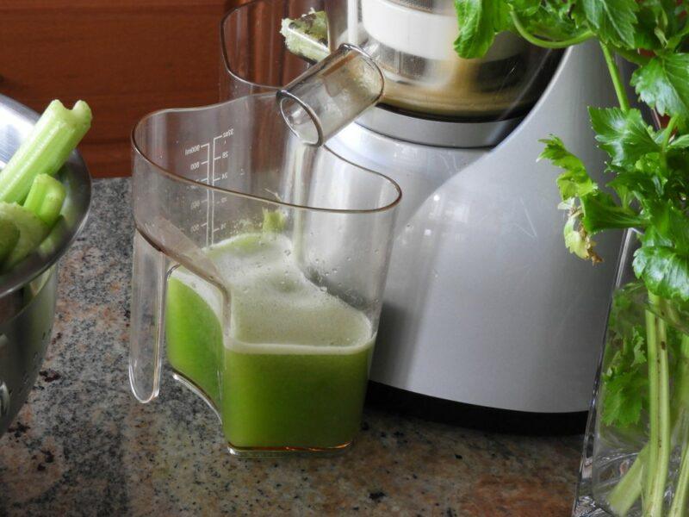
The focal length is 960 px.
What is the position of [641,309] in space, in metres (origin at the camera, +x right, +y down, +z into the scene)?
(0.15, 0.03, 0.50)

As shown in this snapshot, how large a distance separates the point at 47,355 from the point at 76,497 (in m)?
0.15

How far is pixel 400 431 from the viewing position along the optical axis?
671 millimetres

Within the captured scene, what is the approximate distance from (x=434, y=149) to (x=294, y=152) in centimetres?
11

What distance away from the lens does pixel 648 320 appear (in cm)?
49

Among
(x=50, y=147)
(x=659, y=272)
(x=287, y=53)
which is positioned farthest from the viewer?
(x=287, y=53)

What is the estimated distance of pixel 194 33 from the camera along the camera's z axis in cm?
169

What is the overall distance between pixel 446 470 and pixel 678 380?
0.67ft

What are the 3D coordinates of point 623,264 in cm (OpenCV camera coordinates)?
(15, 0, 51)

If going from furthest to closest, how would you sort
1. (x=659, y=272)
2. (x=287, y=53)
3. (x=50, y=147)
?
(x=287, y=53) → (x=50, y=147) → (x=659, y=272)

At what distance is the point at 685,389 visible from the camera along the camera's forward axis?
477 mm

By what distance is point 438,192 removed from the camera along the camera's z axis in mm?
599

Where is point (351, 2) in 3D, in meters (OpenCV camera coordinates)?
(0.00, -0.16, 0.59)

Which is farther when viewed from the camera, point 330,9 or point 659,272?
point 330,9

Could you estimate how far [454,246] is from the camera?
23.7 inches

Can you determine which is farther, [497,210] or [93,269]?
[93,269]

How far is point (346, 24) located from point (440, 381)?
0.80 ft

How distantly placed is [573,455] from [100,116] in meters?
1.29

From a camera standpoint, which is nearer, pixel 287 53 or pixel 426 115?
pixel 426 115

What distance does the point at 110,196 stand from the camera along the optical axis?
0.91 metres

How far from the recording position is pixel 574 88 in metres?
0.58

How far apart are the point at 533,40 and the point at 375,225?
0.53 ft

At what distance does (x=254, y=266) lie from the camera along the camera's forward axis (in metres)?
0.60
